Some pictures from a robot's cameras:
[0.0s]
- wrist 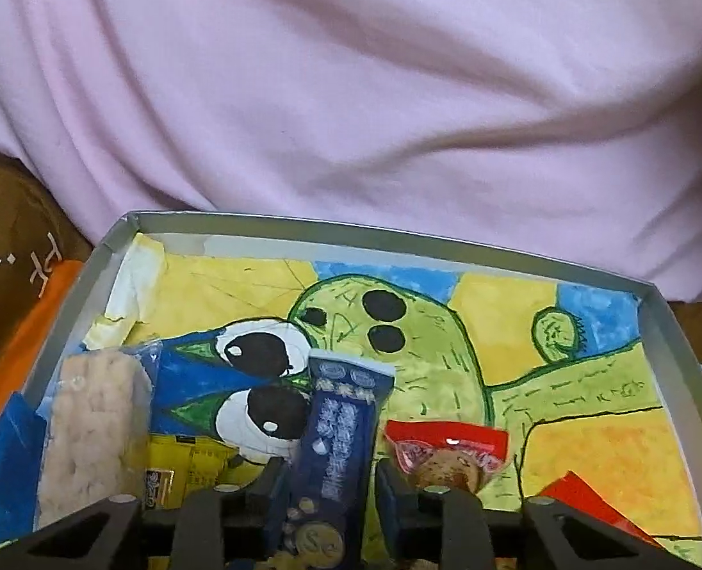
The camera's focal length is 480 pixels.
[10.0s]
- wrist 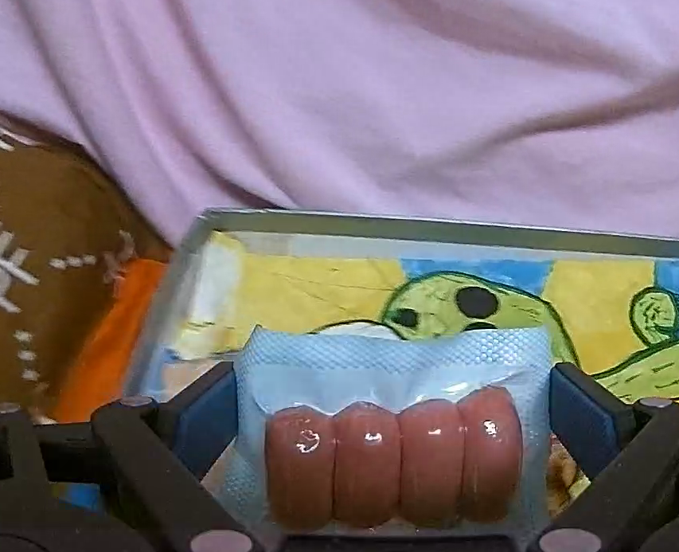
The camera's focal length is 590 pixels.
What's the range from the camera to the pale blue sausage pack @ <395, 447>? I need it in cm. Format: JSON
{"value_cm": 12.6}
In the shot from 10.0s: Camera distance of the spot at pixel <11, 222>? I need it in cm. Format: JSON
{"value_cm": 25.8}
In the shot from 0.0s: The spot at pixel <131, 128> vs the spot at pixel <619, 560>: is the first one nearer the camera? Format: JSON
{"value": false}
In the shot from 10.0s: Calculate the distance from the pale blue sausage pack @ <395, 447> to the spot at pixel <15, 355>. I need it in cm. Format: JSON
{"value_cm": 19.9}
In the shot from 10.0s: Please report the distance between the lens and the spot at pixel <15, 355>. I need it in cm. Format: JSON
{"value_cm": 24.3}
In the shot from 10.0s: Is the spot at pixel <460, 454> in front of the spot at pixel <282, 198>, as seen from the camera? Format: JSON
{"value": true}
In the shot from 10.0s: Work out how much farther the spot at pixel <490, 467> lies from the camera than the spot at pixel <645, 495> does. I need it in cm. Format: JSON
{"value_cm": 5.4}
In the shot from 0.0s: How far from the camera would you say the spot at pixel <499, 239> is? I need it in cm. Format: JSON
{"value_cm": 29.7}
